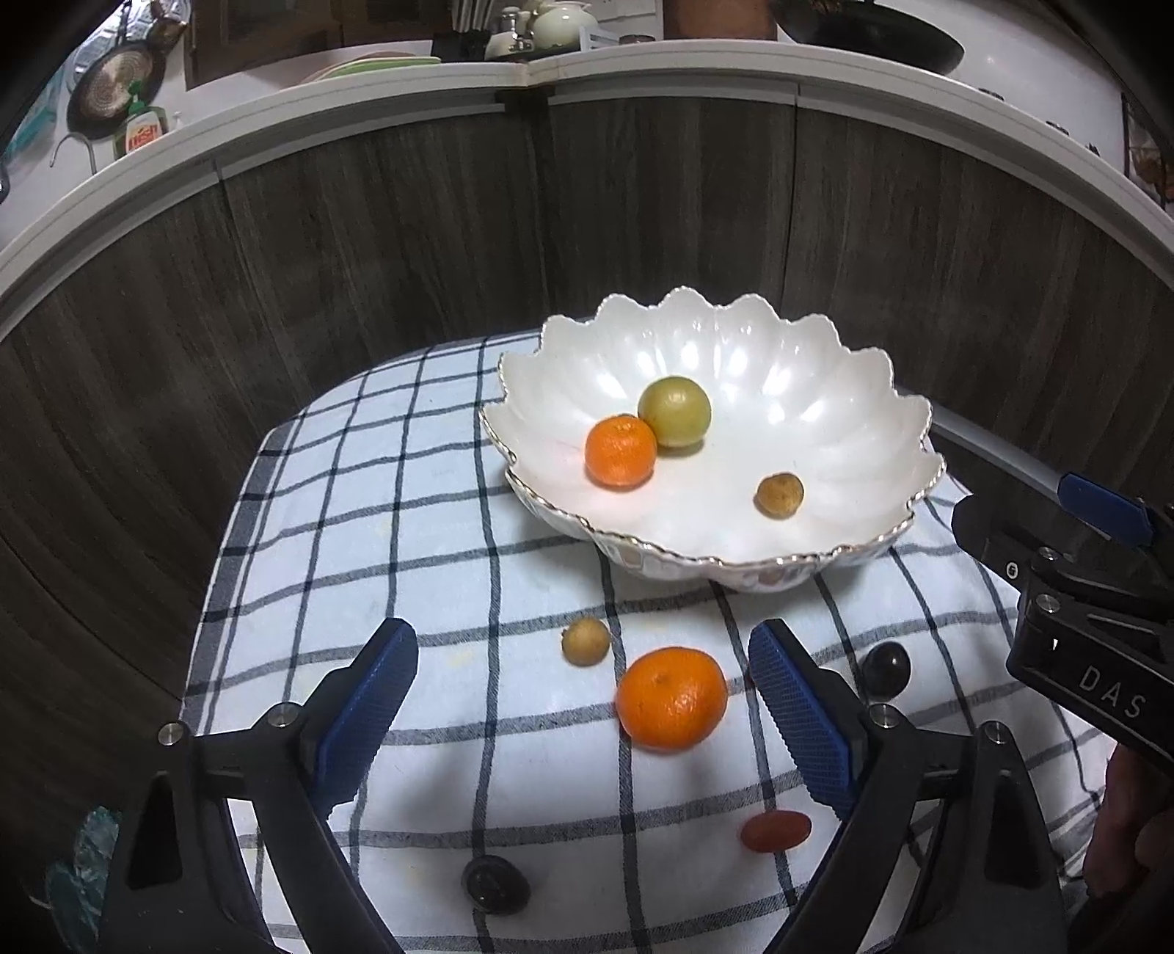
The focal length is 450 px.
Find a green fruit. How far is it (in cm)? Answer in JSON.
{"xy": [673, 411], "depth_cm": 27.5}
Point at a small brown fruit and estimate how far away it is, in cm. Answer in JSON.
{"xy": [779, 494], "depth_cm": 24.3}
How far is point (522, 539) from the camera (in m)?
0.268
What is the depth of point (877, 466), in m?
0.247
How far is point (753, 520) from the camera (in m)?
0.255
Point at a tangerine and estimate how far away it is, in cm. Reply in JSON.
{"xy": [621, 449], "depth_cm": 26.4}
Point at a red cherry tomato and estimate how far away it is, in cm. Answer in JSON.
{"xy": [775, 831], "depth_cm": 13.1}
